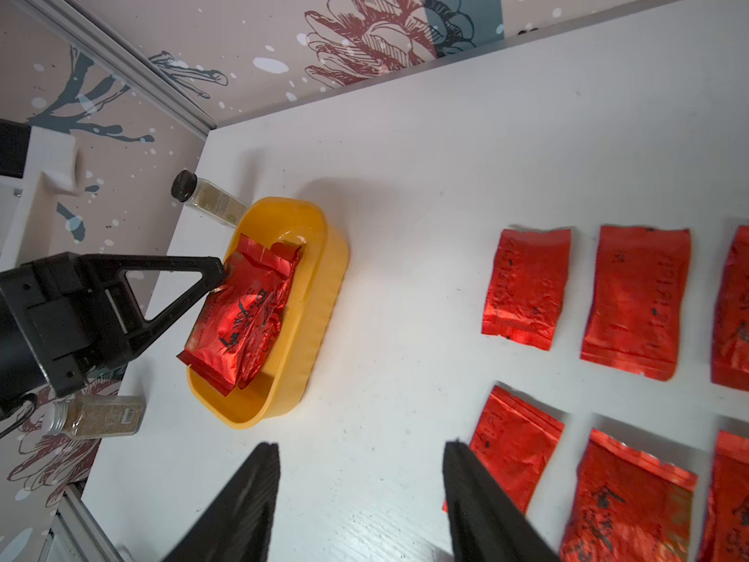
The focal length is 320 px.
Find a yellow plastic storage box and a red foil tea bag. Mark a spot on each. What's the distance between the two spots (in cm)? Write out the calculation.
Yellow plastic storage box: at (280, 219), depth: about 43.9 cm
Red foil tea bag: at (642, 256), depth: about 23.7 cm
Difference in the image plane: about 32.8 cm
Depth difference = 43.9 - 23.7 = 20.2 cm
Distance = sqrt(difference in the image plane^2 + depth difference^2) = sqrt(32.8^2 + 20.2^2) = 38.5 cm
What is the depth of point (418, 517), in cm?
27.7
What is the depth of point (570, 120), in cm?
30.4
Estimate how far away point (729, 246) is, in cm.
22.2
